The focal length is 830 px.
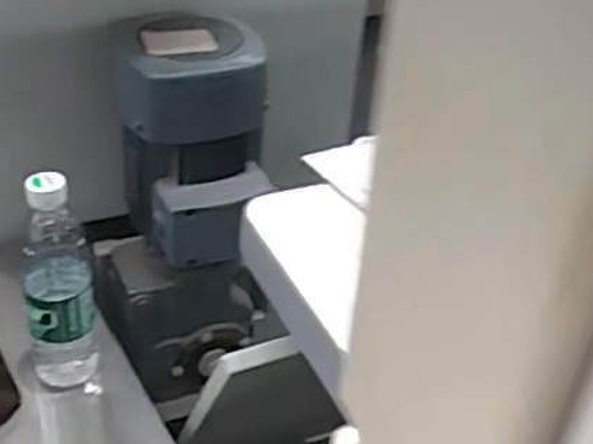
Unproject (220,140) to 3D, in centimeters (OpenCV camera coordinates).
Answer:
(-7.6, -8.2, 82.3)

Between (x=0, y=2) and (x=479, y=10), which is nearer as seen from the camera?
(x=479, y=10)

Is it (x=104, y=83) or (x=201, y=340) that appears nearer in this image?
(x=104, y=83)

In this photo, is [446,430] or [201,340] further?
[201,340]

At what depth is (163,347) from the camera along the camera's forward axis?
993mm

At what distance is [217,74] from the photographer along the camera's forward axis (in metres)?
0.789

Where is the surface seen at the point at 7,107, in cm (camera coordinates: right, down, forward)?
(-33.4, -13.3, 94.8)

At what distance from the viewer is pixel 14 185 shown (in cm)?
110.0

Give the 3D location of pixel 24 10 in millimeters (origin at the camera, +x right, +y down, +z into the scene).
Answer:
(-268, -209, 809)

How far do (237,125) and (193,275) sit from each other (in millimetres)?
211

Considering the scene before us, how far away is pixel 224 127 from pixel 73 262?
0.195 metres

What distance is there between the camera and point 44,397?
0.816 meters

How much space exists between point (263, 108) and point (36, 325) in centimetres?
29.8

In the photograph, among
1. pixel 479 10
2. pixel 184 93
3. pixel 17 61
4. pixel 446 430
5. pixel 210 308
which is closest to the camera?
pixel 479 10

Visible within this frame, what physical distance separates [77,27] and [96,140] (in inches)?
6.66

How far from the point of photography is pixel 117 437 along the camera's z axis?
0.785 metres

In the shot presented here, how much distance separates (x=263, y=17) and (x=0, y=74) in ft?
0.973

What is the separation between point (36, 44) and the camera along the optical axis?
0.854m

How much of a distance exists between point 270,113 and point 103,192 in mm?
372

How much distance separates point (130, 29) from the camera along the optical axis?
859 millimetres

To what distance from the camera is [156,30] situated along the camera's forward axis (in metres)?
0.817

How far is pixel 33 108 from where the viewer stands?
947mm

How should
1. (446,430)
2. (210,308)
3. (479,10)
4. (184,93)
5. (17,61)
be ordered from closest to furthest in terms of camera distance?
(479,10), (446,430), (184,93), (17,61), (210,308)
